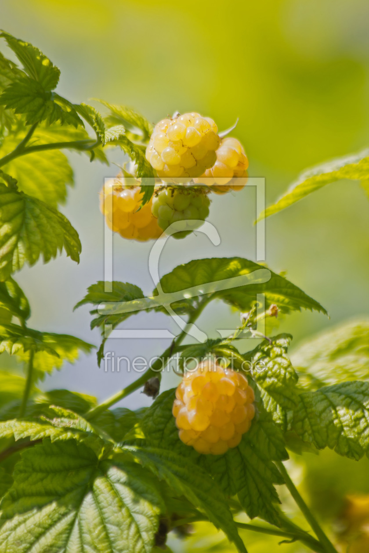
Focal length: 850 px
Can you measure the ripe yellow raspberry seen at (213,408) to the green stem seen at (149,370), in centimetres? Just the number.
2.1
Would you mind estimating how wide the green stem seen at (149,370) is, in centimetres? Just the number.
0.2
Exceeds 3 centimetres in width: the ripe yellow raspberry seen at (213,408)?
No
